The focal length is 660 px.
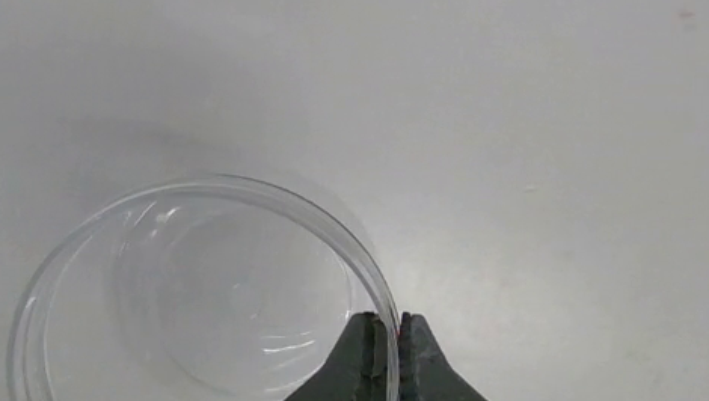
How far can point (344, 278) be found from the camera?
300 millimetres

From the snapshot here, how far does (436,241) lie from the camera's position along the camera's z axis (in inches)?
12.06

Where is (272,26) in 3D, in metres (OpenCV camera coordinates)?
(-0.036, -0.077, 0.300)

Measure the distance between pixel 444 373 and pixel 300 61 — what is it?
8.76 inches

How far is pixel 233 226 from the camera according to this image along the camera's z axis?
294 mm

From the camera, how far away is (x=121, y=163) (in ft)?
0.949

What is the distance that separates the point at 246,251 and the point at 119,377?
0.077 metres

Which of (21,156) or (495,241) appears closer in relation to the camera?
(21,156)

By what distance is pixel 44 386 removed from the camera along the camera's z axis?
281 mm

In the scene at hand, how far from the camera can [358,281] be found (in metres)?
0.301

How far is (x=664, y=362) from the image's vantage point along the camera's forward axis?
0.319 m

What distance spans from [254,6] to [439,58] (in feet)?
0.283

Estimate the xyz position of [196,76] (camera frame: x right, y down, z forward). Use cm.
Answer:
(-6.8, -5.3, 29.5)

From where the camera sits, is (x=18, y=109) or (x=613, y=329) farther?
(x=613, y=329)

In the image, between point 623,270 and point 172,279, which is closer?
point 172,279

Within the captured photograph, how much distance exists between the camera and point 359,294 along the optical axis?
301 mm

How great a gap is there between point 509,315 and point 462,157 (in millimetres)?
79

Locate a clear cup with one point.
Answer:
(198, 309)
